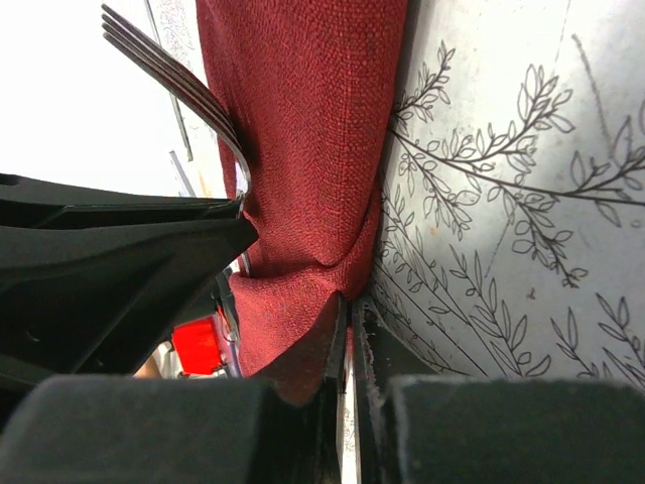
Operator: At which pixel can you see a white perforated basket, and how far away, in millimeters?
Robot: This image doesn't seem to have a white perforated basket in it.
Operator: So which is further, the cloth at x=313, y=121 or the spot at pixel x=629, y=351? Answer in a sentence.
Robot: In this photo, of the cloth at x=313, y=121 and the spot at pixel x=629, y=351, the more distant one is the cloth at x=313, y=121.
Operator: Farther one, the spot at pixel x=191, y=192 or the spot at pixel x=344, y=241? Answer in a sentence.
Robot: In terms of distance to the camera, between the spot at pixel x=191, y=192 and the spot at pixel x=344, y=241 the larger belongs to the spot at pixel x=191, y=192.
